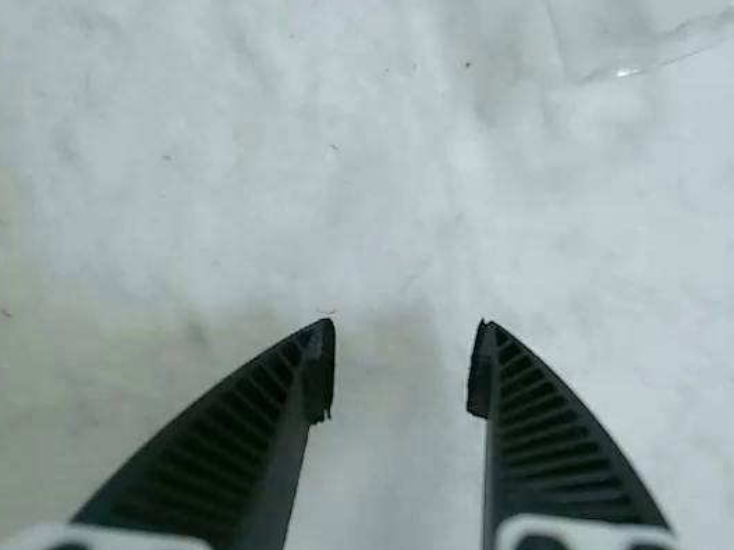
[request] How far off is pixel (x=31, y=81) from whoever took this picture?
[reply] around 14.1 centimetres
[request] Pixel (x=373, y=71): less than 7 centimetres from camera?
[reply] no
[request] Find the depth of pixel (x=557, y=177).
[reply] around 14.8 centimetres
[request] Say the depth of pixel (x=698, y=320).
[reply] around 14.8 centimetres
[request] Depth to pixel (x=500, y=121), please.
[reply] around 14.8 centimetres
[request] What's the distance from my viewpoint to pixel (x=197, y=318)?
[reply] around 13.9 centimetres
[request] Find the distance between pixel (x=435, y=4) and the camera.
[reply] around 14.9 centimetres
